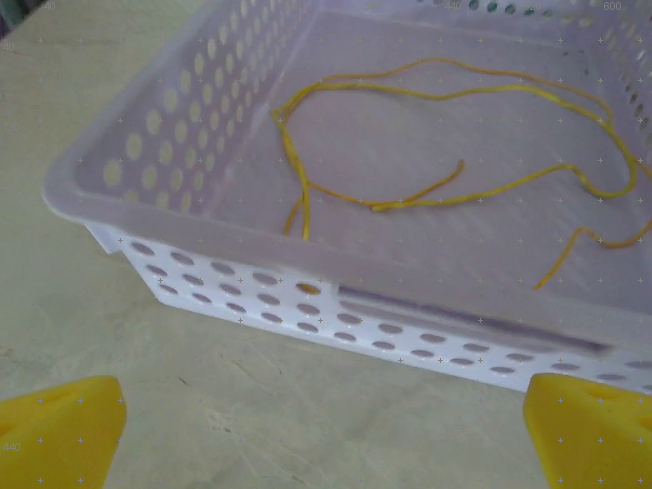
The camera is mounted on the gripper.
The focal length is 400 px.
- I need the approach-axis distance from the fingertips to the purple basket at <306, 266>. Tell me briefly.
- 0.021 m or so.
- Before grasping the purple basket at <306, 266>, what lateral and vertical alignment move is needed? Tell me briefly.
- The move is 0.004 m to the left and 0.023 m up.
